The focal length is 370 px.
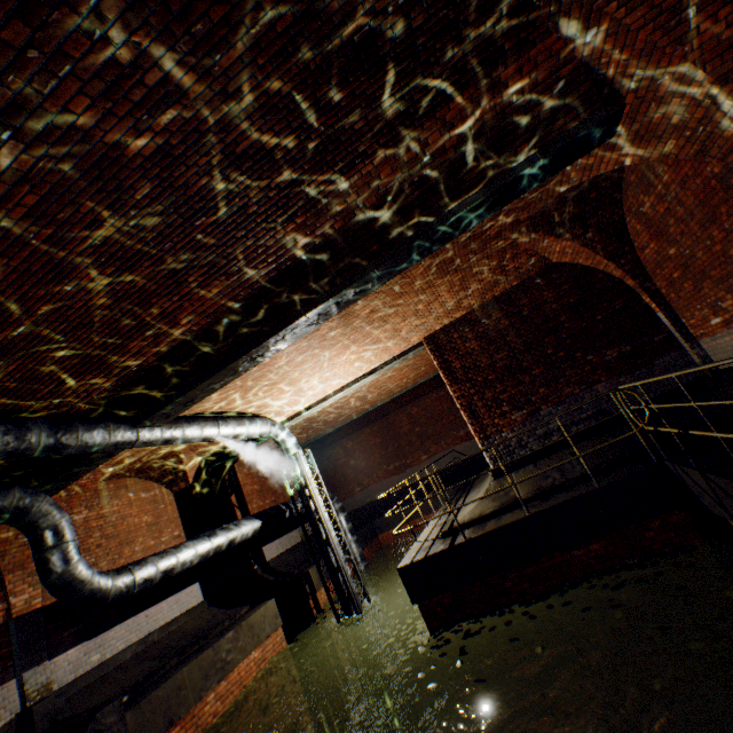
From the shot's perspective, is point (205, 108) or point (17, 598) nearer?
point (205, 108)

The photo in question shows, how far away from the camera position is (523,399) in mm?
8859

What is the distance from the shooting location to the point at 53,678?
24.2 ft

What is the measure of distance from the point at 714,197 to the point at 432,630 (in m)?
8.44

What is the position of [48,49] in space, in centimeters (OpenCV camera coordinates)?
(-183, -182, 211)

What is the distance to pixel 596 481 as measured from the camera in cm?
626

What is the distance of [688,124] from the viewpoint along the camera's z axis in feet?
14.1

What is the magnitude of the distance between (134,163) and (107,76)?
70 cm

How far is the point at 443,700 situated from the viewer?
36.8 ft

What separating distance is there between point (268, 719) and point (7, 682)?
17.1ft

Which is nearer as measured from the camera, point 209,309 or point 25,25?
point 25,25

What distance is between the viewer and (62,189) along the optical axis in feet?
9.57

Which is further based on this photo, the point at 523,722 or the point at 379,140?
the point at 523,722

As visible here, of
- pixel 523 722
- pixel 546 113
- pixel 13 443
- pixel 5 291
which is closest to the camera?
pixel 5 291

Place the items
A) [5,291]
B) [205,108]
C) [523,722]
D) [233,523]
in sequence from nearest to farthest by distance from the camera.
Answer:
[205,108] → [5,291] → [523,722] → [233,523]

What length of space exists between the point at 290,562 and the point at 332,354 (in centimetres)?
945

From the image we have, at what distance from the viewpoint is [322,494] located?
14.3 meters

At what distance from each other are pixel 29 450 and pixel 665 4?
356 inches

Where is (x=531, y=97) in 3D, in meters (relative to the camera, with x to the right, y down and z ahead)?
(1.82, -2.96, 4.04)

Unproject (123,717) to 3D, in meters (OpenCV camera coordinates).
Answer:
(-4.10, 5.92, 6.18)

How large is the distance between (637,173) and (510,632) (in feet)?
27.7

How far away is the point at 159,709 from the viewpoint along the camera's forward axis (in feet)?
22.0

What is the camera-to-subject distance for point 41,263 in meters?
3.46
